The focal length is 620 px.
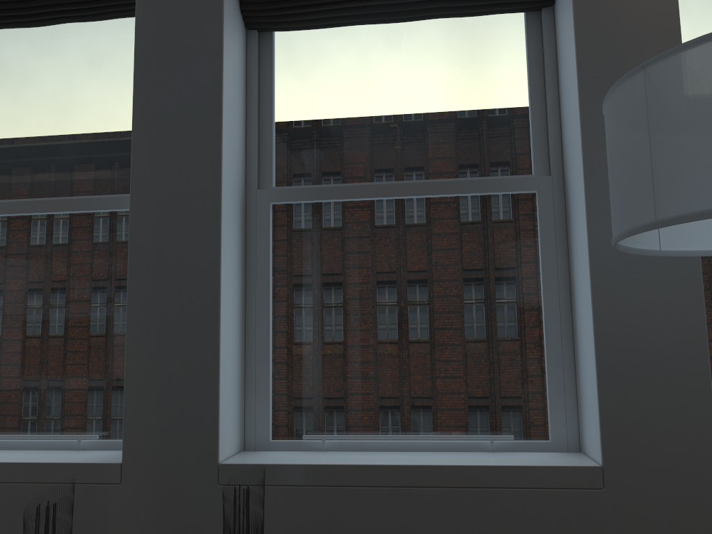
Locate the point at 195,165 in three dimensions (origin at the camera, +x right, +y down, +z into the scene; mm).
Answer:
(-664, -422, 2556)

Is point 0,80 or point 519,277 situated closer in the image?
point 519,277

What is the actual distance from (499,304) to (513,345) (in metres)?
0.18

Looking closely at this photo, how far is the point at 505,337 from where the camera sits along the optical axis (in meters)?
2.65

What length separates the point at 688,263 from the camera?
2.27 meters

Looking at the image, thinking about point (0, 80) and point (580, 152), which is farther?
point (0, 80)

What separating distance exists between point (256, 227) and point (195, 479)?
1.11 meters

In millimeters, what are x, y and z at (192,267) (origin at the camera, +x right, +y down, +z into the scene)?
(-662, 1, 2504)

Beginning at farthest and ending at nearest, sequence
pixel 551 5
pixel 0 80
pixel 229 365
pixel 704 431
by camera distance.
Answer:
pixel 0 80 > pixel 551 5 > pixel 229 365 > pixel 704 431

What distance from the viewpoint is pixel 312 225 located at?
2811mm

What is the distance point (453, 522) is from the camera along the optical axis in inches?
89.1

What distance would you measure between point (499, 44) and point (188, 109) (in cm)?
144

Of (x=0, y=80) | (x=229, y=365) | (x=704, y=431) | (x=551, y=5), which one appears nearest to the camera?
(x=704, y=431)

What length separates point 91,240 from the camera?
293cm

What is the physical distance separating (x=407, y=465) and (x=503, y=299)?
831mm

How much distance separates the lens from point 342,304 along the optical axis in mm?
2750

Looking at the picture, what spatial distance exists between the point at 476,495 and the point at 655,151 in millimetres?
1458

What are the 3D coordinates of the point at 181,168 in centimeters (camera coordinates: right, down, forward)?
(-73, -41, 256)

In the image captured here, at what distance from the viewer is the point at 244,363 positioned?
2.76 m

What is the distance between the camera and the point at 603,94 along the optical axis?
2387mm

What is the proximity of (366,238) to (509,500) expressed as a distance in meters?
1.23

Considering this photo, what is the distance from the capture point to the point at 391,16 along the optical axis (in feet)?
9.34

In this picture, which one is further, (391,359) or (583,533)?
(391,359)
